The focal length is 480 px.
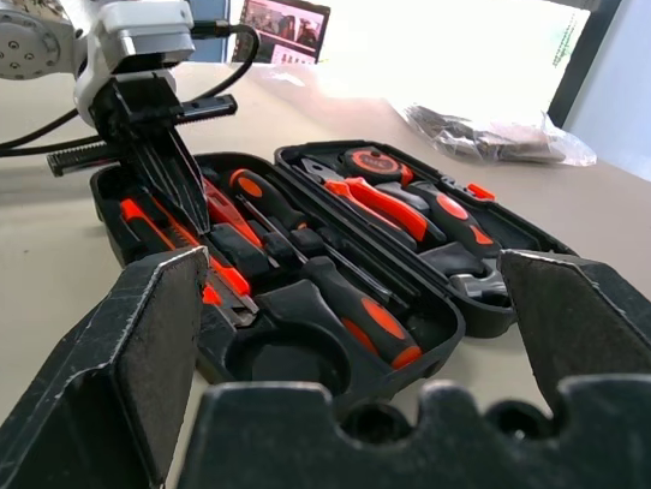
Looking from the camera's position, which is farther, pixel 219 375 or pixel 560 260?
pixel 219 375

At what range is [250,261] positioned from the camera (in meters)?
0.272

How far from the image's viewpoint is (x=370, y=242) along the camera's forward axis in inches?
11.99

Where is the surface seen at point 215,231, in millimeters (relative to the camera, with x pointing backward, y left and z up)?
(-285, 67, 8)

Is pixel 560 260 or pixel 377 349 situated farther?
pixel 377 349

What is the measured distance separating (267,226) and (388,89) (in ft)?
1.520

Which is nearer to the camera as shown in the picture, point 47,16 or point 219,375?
point 219,375

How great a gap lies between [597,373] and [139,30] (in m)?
0.260

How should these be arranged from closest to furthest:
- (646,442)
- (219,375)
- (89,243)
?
(646,442) < (219,375) < (89,243)

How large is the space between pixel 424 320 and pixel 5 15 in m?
0.315

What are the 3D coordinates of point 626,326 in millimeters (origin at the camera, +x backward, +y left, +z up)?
(-64, -41, -11)

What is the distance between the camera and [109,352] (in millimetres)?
58

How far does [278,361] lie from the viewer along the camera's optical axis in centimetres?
23.0

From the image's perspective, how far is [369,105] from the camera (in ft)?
2.344

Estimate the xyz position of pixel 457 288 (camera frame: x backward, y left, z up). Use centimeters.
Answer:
(-28.8, -8.0, -2.7)

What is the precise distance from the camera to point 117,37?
0.244 m

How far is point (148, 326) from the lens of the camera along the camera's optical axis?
0.215 ft

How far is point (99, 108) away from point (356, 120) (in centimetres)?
40.5

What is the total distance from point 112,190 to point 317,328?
0.161 meters

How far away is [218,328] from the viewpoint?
0.742 feet

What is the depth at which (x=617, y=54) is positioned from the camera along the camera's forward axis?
3.077 feet

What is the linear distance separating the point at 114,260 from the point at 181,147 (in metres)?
0.082

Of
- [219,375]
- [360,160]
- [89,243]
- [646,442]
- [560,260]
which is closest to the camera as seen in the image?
[646,442]
